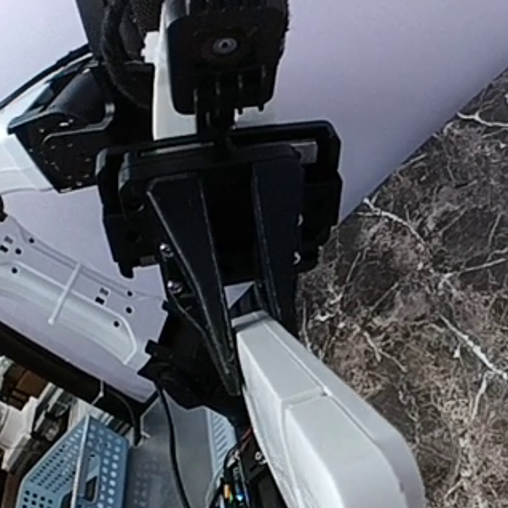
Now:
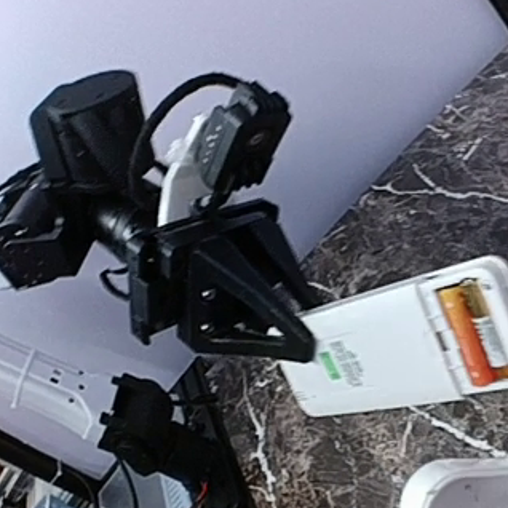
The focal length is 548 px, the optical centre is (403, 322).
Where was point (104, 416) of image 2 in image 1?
[150, 344]
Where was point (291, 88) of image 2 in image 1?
[376, 2]
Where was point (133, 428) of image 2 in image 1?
[179, 360]
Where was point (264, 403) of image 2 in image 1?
[323, 339]
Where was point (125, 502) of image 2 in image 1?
[165, 431]
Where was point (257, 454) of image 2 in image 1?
hidden
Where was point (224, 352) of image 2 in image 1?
moved
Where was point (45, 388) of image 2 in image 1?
[88, 308]
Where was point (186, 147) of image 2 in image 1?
moved
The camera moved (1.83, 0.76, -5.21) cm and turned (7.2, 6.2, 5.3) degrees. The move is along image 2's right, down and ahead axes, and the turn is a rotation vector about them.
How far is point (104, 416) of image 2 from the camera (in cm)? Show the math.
Same point in image 1: (150, 344)
Lens distortion: too large to triangulate
Estimated depth ~ 48.9 cm
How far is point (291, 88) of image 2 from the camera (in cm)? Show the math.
Same point in image 1: (376, 2)
Lens distortion: too large to triangulate
Estimated depth ~ 67.7 cm
